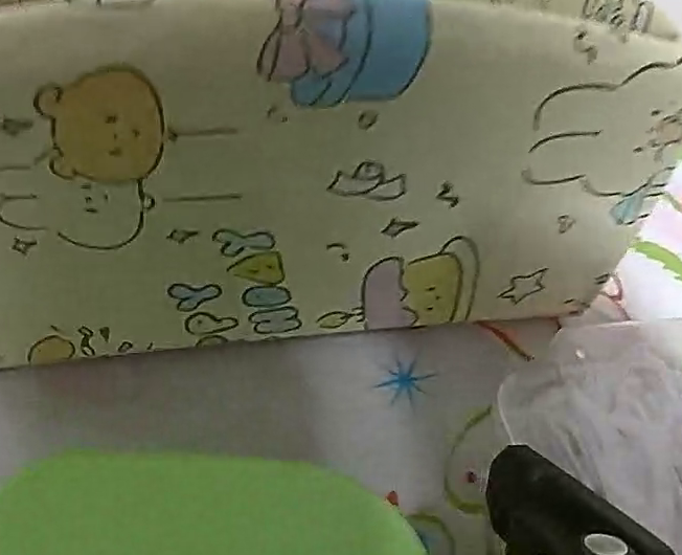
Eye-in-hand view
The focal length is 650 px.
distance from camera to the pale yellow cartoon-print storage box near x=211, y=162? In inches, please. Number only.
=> 4.3
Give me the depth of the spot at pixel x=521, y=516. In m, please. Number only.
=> 0.106
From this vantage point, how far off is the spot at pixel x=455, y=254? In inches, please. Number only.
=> 5.8
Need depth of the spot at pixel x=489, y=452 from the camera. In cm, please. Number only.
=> 16.1
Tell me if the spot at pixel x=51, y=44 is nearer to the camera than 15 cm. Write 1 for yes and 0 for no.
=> 1
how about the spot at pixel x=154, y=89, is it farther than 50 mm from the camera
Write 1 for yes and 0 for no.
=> 1
